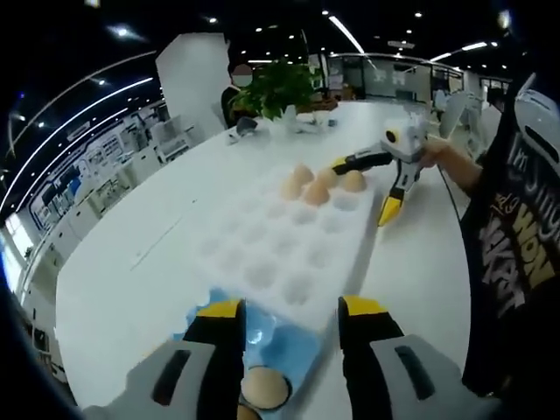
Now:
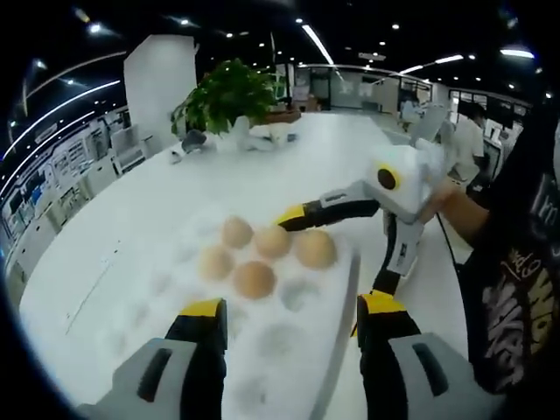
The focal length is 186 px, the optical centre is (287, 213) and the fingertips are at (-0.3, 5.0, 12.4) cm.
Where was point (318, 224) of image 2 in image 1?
[355, 168]
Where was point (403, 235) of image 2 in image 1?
[405, 170]
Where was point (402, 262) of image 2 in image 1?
[405, 184]
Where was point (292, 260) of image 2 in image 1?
[339, 189]
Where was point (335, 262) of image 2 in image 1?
[365, 190]
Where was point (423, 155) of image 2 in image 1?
[412, 121]
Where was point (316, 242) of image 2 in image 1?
[354, 177]
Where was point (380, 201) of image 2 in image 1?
[390, 152]
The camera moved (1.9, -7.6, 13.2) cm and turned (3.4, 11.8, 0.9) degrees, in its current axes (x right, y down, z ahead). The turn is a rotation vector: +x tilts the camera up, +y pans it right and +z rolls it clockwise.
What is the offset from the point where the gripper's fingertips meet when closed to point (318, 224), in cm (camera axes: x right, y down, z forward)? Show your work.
In image 1: (355, 168)
Lens distortion: too large to triangulate
Depth by eye ≈ 22.9 cm
Right of the camera = (x - centre x) × depth / focal length = (318 - 287) × 22.9 / 186 = 3.8 cm
Down from the camera = (y - centre y) × depth / focal length = (224 - 213) × 22.9 / 186 = 1.4 cm
Offset = (right, down, depth) - fingertips = (3.8, 1.4, 22.9) - (-0.3, 5.0, 12.4) = (4.1, -3.6, 10.5) cm
Between the fingers? no
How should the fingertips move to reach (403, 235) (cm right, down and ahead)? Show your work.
In image 1: (405, 170)
Lens distortion: too large to triangulate
Depth by eye ≈ 16.1 cm
Right of the camera ≈ 11.8 cm
Down from the camera ≈ 2.3 cm
Offset = (right, down, depth) - fingertips = (11.8, 2.3, 16.1) - (-0.3, 5.0, 12.4) = (12.1, -2.7, 3.7) cm
Between the fingers? no
